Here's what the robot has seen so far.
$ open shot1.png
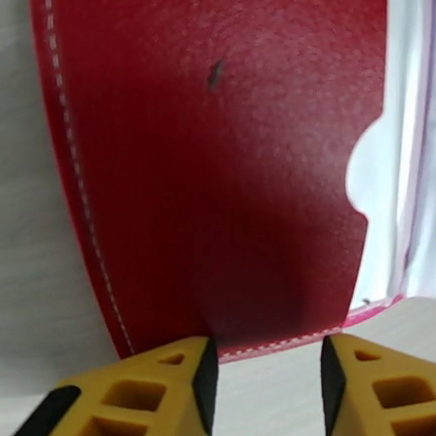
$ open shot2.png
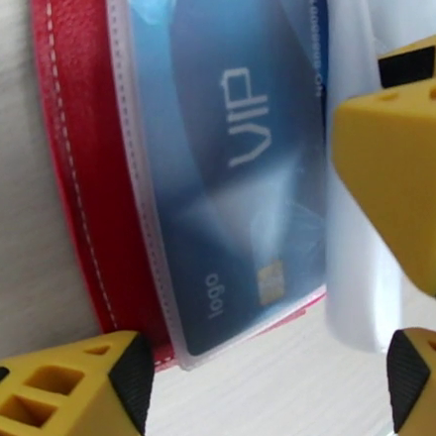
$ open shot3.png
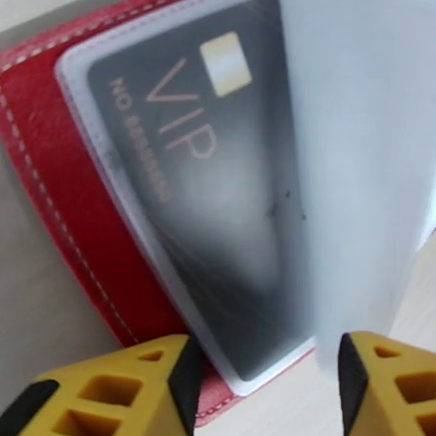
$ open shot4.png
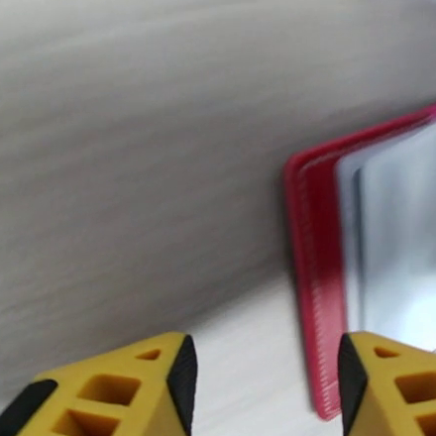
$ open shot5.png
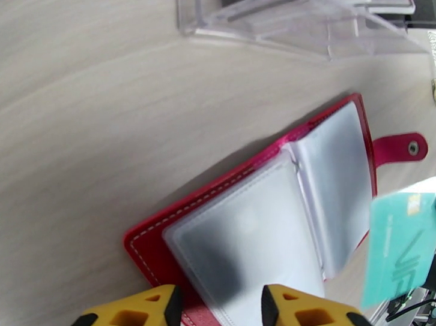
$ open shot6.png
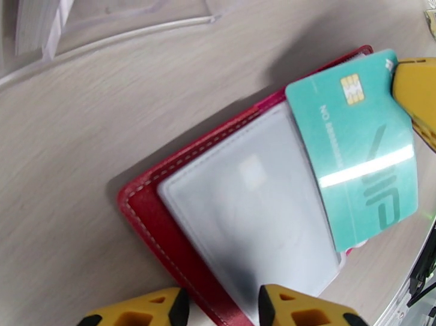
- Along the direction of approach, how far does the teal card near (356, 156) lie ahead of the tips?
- ~27mm.
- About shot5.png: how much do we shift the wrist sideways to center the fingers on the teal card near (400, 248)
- 101mm right.
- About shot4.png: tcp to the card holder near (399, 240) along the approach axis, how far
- ~48mm.
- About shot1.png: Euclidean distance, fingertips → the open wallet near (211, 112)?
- ~62mm.
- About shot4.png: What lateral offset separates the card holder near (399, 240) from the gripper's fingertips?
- 47mm right.
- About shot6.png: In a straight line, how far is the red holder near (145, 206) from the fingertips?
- ~48mm.
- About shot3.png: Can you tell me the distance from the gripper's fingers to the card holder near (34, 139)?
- ~71mm.
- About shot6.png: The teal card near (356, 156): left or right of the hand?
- Right.
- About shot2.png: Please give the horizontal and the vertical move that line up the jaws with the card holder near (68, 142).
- 37mm left, then 54mm up.
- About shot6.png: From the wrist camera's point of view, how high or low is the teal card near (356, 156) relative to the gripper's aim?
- 51mm up.
